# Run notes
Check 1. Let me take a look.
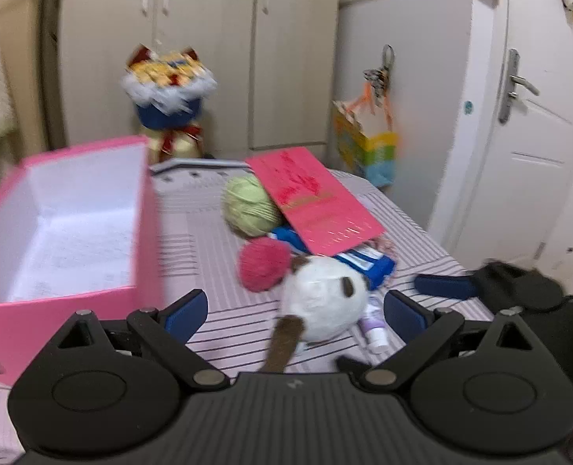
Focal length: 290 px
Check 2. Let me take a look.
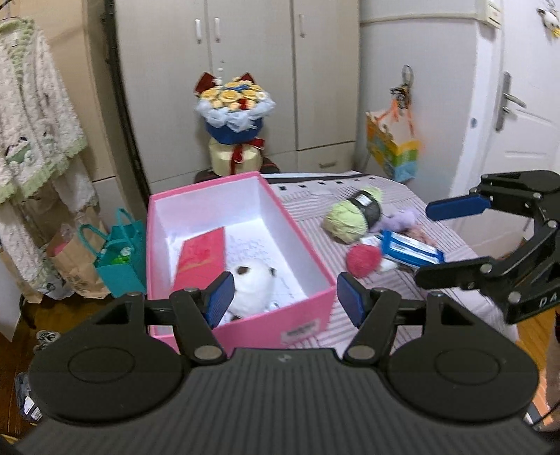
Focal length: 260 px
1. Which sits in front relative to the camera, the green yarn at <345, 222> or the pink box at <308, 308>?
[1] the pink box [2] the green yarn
1
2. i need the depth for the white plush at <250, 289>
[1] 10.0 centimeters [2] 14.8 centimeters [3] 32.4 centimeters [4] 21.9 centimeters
3
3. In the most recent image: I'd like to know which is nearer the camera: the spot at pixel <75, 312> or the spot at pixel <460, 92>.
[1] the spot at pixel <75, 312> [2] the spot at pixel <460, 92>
2
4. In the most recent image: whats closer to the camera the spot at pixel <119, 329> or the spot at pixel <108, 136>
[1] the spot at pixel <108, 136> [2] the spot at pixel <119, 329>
2
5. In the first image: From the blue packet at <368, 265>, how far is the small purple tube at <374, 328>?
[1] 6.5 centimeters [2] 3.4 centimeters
1
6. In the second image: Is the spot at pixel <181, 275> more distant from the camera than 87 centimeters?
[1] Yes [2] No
2
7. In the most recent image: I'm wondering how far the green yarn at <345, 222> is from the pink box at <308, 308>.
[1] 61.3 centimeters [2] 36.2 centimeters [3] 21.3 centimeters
3
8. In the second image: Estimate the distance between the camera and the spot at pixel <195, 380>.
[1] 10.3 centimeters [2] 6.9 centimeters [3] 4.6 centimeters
3
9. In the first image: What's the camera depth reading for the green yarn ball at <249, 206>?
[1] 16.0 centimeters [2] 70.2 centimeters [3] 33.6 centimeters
3
